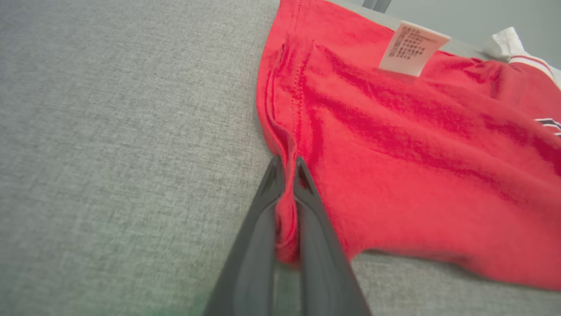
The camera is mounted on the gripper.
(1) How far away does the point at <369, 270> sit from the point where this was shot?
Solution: 3.4 inches
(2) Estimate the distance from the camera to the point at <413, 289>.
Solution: 3.3 inches
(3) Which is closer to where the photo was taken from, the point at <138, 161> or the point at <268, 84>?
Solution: the point at <138, 161>
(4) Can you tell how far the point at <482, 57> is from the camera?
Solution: 9.9 inches
